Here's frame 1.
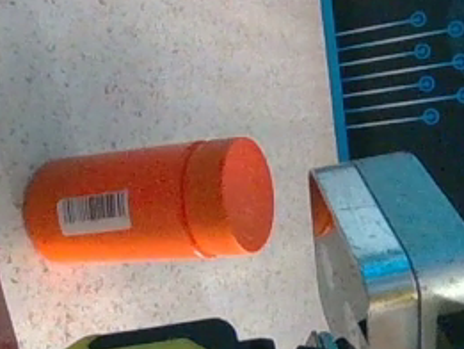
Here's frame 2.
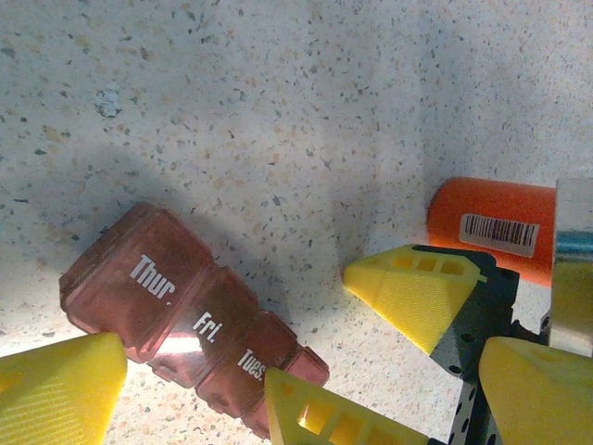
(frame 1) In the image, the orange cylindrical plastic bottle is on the left.
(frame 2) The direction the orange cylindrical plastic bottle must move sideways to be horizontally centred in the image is left.
